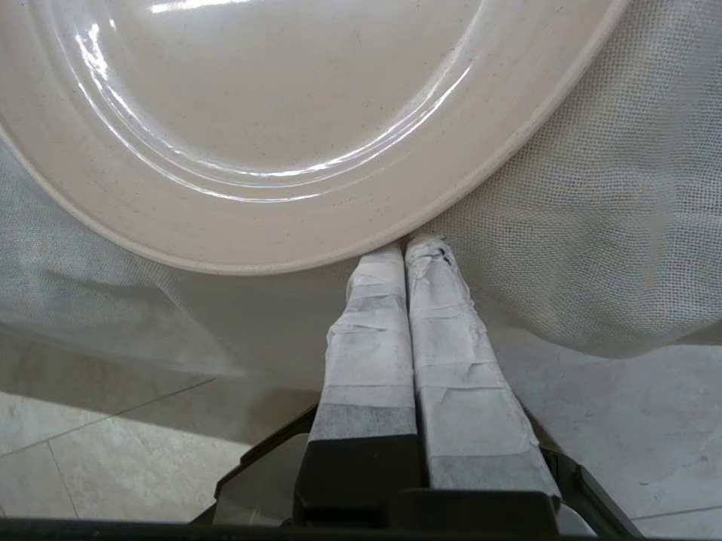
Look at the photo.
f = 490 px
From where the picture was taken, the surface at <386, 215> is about 13.7 cm away.
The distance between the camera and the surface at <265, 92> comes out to 16.8 cm.
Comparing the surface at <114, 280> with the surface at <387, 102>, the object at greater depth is the surface at <114, 280>.
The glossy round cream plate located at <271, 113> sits 16.9 cm from the camera.
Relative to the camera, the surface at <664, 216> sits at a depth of 12.5 cm.
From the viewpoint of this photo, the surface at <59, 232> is 19.7 cm away.
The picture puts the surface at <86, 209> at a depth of 16.1 cm.
